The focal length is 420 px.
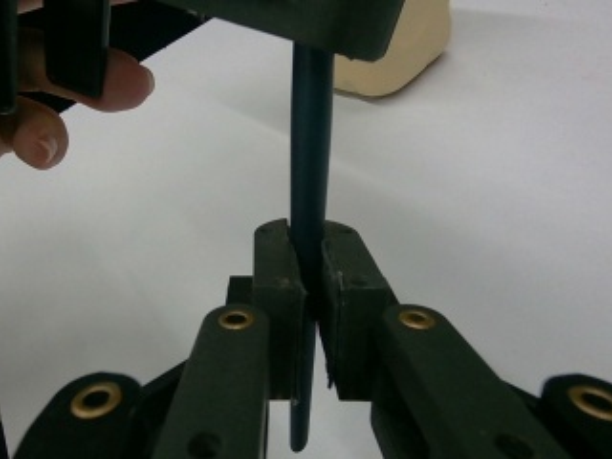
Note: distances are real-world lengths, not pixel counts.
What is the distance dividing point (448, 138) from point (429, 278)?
3.77 inches

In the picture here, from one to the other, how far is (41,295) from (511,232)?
26.2cm

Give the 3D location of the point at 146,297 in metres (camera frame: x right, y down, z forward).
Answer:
(-0.087, 0.037, 0.220)

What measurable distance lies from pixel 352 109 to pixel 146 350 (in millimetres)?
199

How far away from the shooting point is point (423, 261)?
0.194 metres

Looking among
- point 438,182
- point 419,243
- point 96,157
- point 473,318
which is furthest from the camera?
point 96,157

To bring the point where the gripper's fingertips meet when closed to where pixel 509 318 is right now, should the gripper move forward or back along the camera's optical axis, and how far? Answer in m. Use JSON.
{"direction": "forward", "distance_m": 0.056}

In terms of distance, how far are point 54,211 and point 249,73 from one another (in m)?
0.198

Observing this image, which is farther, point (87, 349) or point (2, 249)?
point (2, 249)

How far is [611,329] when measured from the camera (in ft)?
0.516

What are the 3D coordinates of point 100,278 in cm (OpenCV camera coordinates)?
(-12.3, 2.9, 23.8)

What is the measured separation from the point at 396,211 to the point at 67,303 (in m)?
0.193

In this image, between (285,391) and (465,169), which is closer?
(285,391)

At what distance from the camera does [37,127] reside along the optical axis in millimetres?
112

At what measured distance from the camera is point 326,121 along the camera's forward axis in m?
0.075

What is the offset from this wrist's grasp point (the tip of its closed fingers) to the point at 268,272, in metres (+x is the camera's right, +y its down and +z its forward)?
(-0.005, 0.002, -0.034)

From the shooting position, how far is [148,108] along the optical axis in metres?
0.372

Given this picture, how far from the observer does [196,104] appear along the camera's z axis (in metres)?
0.351

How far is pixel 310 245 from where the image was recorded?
3.44 inches

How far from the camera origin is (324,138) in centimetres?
7.7

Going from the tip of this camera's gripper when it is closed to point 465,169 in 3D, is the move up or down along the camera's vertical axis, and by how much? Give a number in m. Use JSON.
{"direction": "up", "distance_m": 0.038}

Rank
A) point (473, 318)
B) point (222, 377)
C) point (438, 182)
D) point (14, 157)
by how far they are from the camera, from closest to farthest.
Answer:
point (222, 377) → point (473, 318) → point (438, 182) → point (14, 157)

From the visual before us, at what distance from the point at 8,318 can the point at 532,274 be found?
0.281 meters

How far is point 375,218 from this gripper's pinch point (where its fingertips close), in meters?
0.112

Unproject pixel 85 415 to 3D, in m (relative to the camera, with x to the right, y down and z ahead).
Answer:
(-0.028, 0.024, 0.050)

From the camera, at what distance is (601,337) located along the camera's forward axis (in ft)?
0.513

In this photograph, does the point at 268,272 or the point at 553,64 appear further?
the point at 553,64
